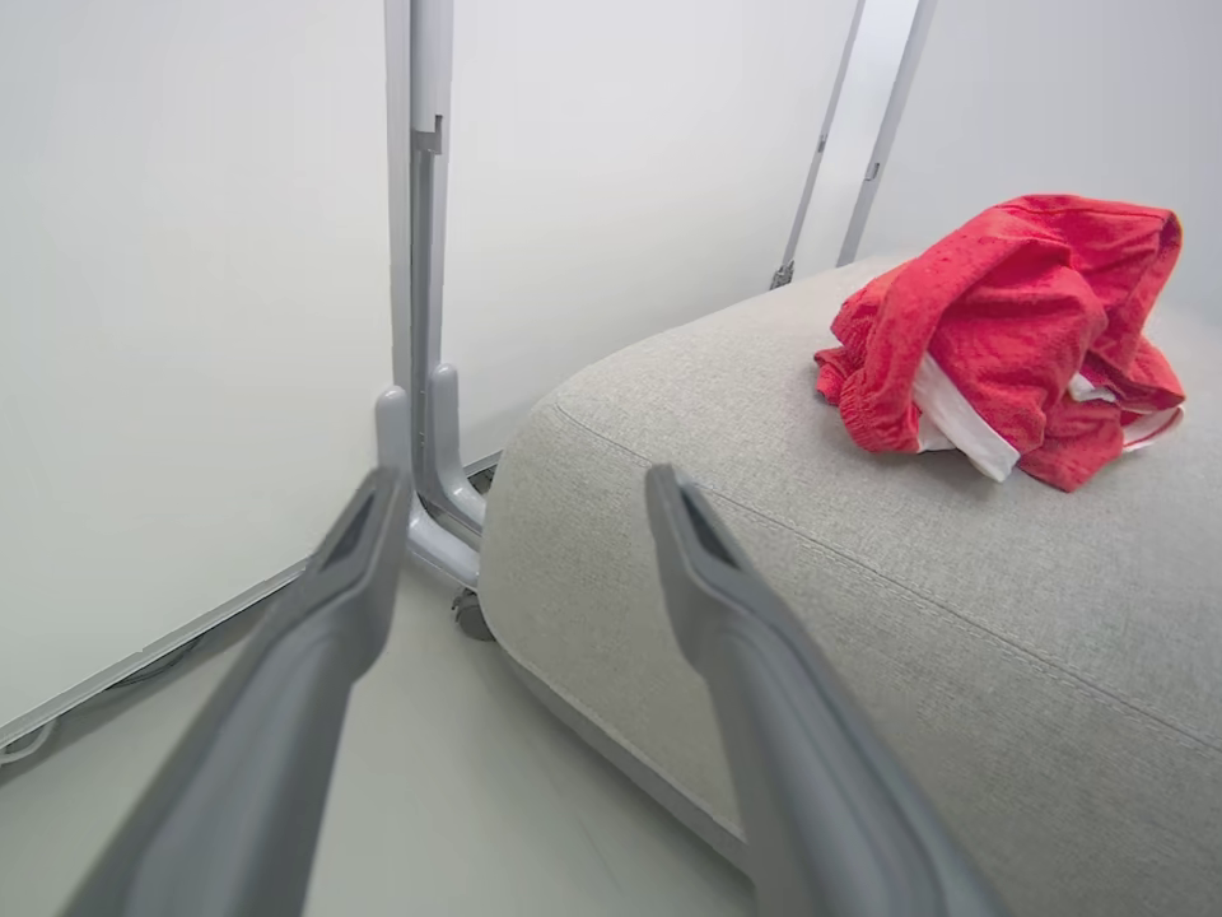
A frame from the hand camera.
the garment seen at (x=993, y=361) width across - 19.9 cm
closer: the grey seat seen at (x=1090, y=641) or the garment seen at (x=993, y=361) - the grey seat
